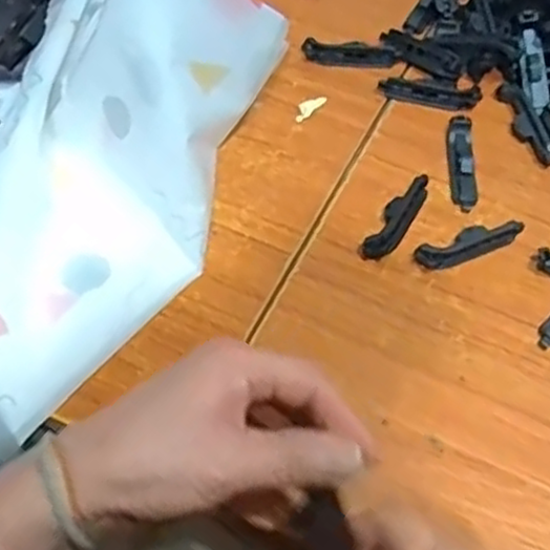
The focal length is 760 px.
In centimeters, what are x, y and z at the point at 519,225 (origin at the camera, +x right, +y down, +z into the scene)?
(16.3, -3.3, 50.0)

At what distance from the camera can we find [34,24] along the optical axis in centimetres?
55.4

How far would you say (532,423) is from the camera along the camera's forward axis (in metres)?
0.44

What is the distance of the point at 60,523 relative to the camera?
31.2 centimetres

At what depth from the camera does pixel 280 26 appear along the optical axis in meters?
0.49

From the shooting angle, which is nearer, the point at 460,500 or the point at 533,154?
the point at 460,500

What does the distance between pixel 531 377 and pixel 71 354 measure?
27.4cm

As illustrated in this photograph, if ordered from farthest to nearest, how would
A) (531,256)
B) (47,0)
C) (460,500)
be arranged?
1. (47,0)
2. (531,256)
3. (460,500)

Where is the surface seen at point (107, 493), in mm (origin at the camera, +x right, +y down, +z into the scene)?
(-67, 88, 313)

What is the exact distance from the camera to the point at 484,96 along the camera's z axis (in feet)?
1.84

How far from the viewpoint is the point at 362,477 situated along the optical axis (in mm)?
419

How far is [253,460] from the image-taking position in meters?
0.32

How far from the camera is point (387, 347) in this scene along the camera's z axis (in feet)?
1.53

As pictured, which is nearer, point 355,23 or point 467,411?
point 467,411

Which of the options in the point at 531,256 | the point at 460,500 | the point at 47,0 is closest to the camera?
the point at 460,500

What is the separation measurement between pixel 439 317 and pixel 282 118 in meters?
0.19

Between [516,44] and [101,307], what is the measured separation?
0.35m

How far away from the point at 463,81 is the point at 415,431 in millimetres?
277

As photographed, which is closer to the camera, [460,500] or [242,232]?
[460,500]

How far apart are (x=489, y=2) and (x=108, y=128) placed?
0.31 metres

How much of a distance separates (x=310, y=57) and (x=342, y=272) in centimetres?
19.7

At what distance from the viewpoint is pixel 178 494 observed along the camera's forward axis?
31.7 cm

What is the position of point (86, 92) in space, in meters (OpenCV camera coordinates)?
(-0.123, -0.119, 0.492)
